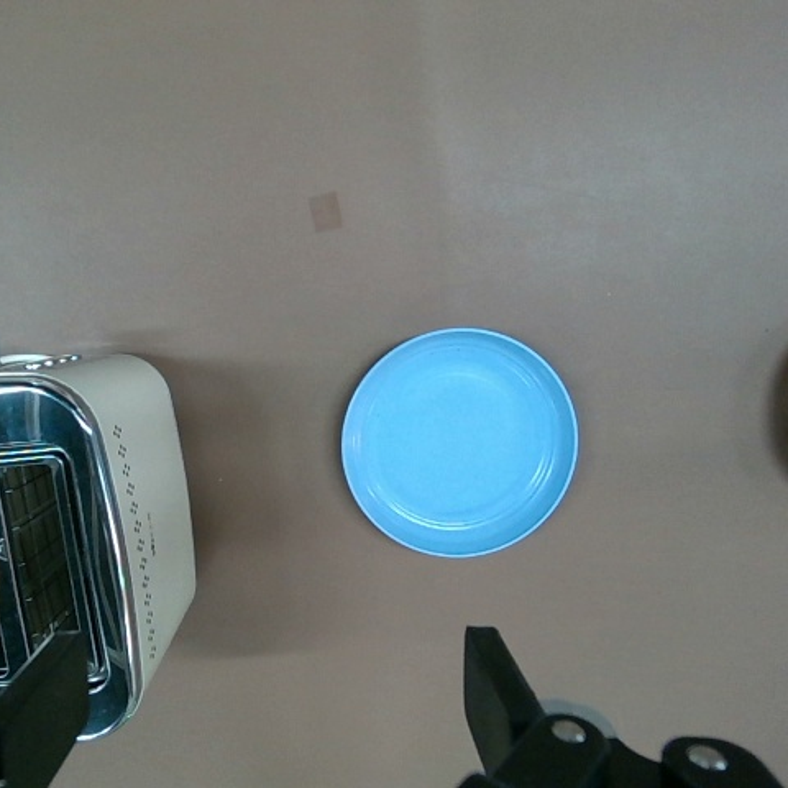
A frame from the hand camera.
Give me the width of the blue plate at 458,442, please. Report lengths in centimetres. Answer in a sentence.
Width-wise, the blue plate at 458,442 comes in at 19.7 cm.
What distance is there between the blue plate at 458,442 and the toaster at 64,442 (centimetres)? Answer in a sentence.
The toaster at 64,442 lies at a distance from the blue plate at 458,442 of about 32.2 cm.
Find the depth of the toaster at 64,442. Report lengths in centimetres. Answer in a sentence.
The depth of the toaster at 64,442 is 38.3 cm.
